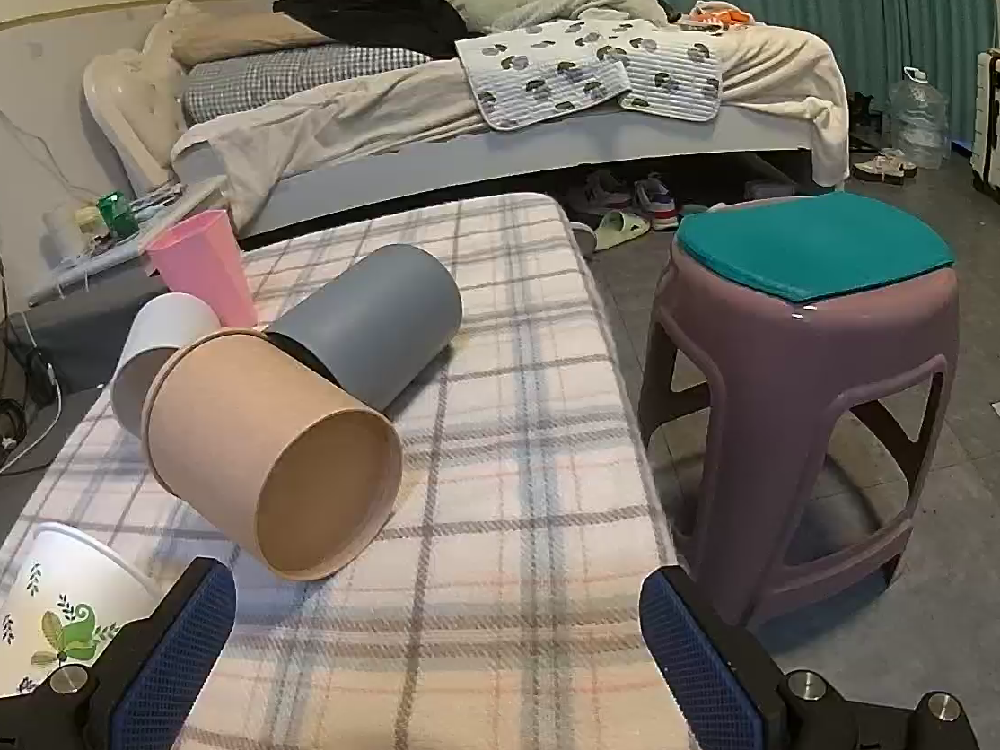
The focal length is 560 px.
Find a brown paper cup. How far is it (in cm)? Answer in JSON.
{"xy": [269, 440], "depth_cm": 18.0}
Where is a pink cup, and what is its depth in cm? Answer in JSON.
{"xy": [202, 268], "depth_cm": 36.7}
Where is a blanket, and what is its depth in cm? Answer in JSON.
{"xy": [441, 708], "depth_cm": 16.5}
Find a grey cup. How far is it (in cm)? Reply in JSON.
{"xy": [376, 330], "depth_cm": 26.1}
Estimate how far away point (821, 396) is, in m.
0.374
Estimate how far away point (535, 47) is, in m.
1.184
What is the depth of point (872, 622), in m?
0.535
